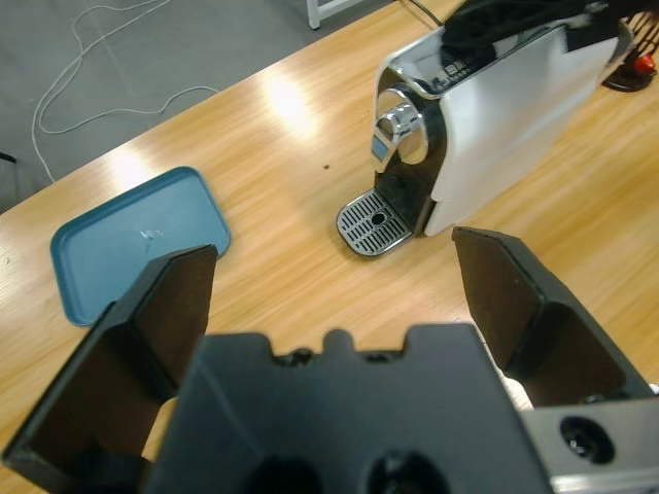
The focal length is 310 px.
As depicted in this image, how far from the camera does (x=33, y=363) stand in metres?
0.388

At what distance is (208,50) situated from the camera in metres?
1.720

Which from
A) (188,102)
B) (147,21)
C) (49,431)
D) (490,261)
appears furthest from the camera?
(147,21)

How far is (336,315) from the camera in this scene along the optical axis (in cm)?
38.3

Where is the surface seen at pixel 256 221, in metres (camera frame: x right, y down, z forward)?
(-0.113, -0.064, 0.436)

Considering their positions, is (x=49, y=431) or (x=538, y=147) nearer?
(x=49, y=431)

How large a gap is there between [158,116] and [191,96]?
0.203 meters

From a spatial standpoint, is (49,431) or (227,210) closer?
(49,431)

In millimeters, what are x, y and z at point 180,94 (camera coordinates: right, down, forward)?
(-831, -922, 1625)

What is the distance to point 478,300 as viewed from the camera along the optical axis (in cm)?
10.4

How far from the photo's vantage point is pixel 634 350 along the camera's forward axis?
1.124ft

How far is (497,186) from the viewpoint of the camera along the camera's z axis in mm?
379

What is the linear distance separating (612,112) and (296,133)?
0.486 meters

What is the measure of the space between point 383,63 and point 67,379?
27.8 centimetres

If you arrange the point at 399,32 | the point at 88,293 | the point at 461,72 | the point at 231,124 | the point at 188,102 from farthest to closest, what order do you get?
the point at 188,102 → the point at 399,32 → the point at 231,124 → the point at 88,293 → the point at 461,72

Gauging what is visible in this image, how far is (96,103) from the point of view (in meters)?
1.652

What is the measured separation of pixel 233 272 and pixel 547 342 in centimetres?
38.6

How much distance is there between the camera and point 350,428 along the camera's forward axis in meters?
0.044

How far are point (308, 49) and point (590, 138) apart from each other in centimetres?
47.8

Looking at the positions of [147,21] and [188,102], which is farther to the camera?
[147,21]

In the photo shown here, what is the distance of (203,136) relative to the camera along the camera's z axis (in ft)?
1.623

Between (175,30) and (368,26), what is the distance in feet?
6.195

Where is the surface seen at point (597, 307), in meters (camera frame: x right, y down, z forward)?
(0.313, 0.049, 0.362)
